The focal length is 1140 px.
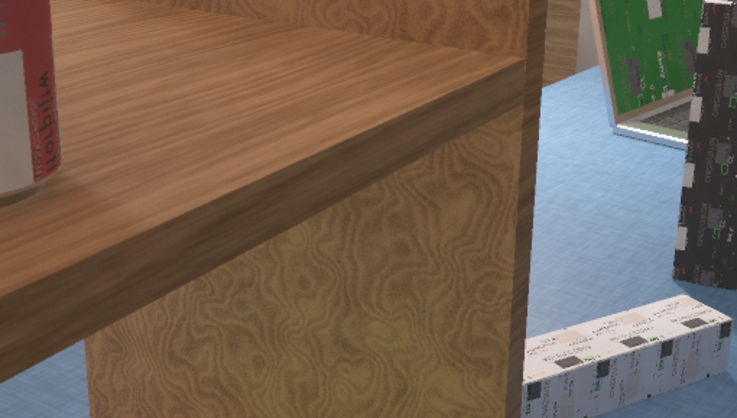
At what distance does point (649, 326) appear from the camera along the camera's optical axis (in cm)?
72.9

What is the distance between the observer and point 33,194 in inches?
10.94

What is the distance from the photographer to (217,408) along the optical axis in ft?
1.861

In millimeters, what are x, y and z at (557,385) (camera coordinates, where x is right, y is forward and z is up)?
(112, 672, -105)

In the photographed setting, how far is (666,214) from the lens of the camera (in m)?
1.035

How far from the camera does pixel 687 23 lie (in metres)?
1.401

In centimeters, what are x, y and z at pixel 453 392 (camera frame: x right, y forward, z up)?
(3.6, 49.0, -7.9)

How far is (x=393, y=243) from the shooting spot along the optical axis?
48.3 centimetres

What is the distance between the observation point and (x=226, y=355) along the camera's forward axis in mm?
553

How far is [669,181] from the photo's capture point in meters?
1.124

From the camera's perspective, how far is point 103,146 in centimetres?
31.4

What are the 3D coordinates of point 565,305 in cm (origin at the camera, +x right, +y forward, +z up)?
(14.8, 84.9, -7.3)
